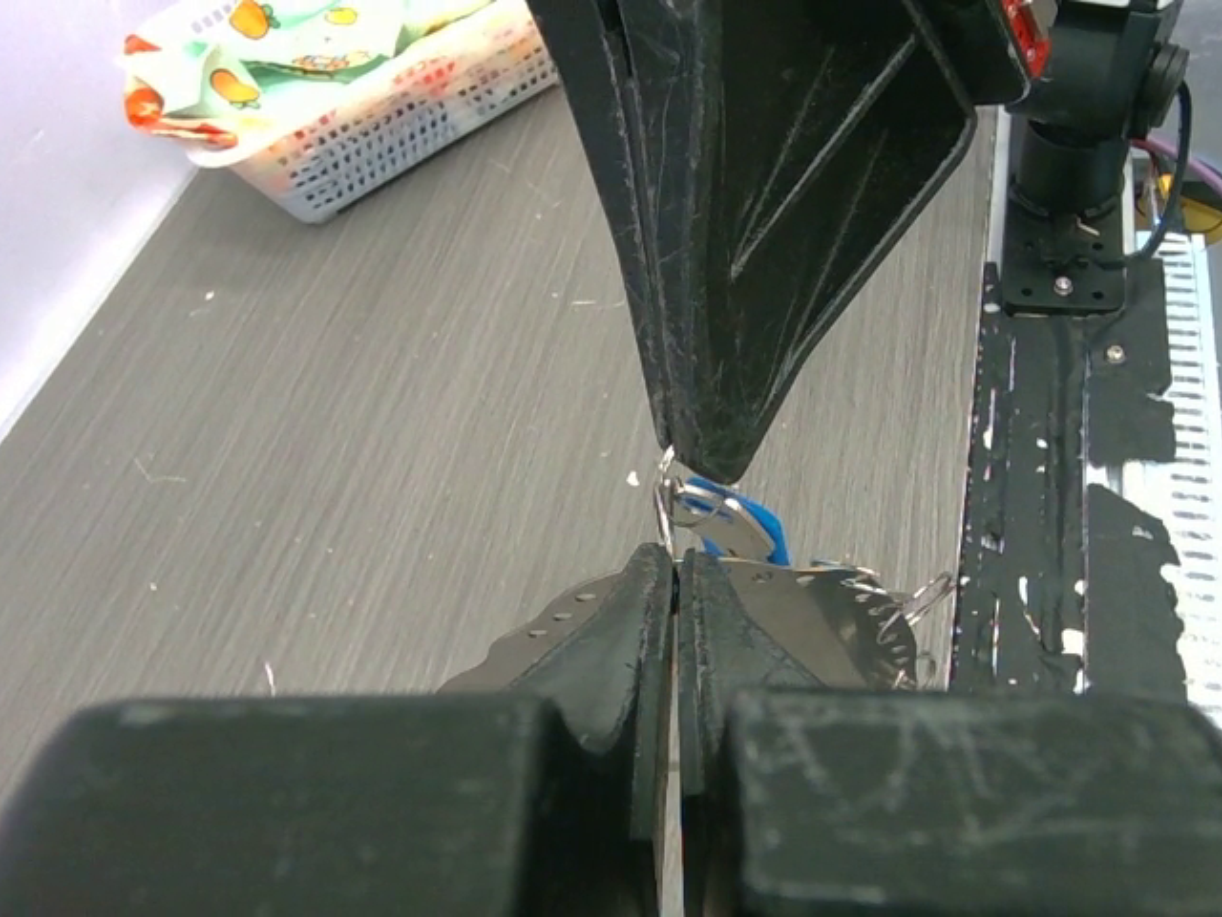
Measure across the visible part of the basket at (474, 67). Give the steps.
Actual size ≈ 8.1 cm
Opposite edges: (358, 81), (402, 170)
Size in pixels = sqrt((402 - 358)^2 + (170 - 81)^2) = 99 px
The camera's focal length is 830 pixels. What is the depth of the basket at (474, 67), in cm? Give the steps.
Depth = focal length * actual size / size in pixels = 830 * 8.1 / 99 = 67.9 cm
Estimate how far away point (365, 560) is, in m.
0.507
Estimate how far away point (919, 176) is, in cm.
14.6
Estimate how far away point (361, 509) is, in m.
0.528
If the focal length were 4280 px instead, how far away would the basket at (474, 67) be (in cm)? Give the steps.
Depth = focal length * actual size / size in pixels = 4280 * 8.1 / 99 = 350.2 cm
